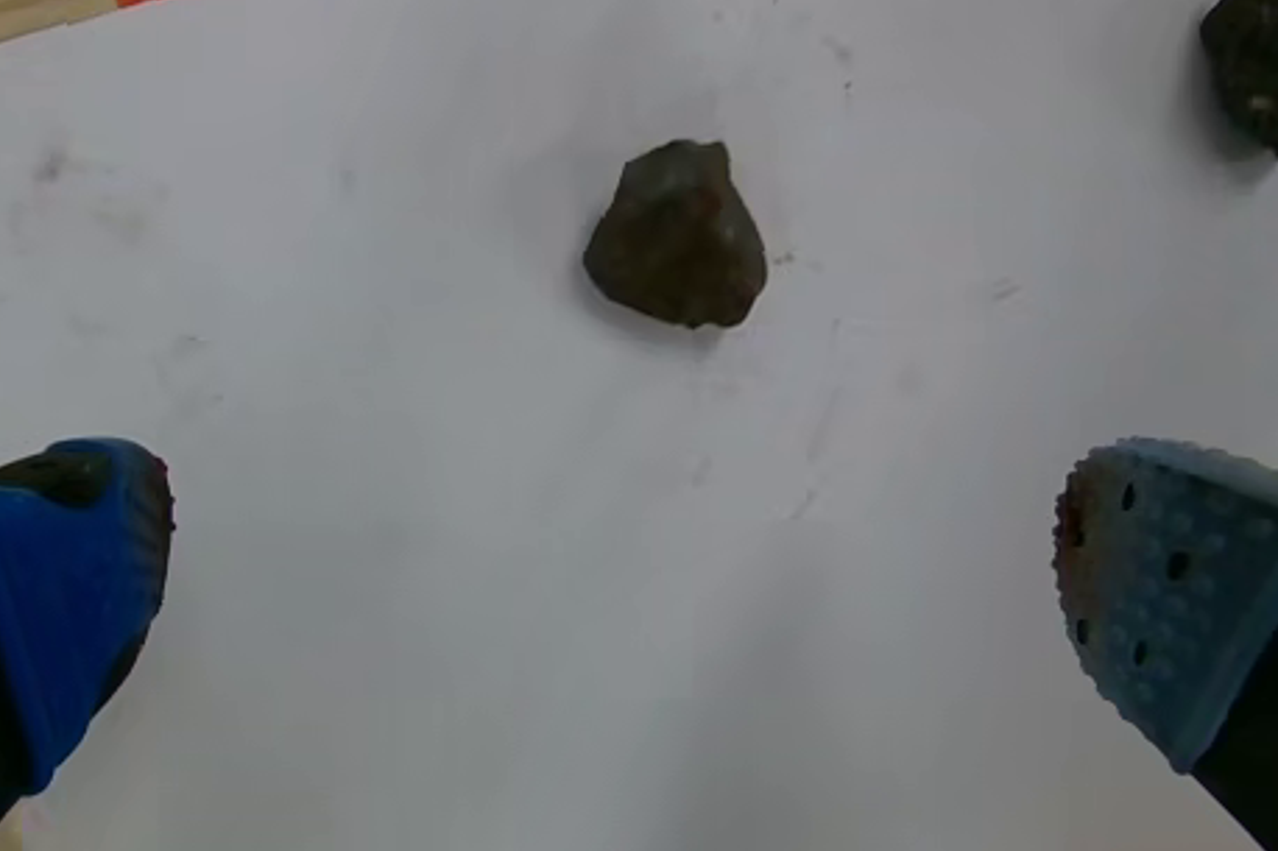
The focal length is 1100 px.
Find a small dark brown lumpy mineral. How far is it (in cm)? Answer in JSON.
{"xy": [676, 252], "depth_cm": 15.2}
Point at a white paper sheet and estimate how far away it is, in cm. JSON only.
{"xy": [609, 724], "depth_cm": 18.8}
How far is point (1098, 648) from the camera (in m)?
0.10
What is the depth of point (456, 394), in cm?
17.0
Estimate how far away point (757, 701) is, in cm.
19.1
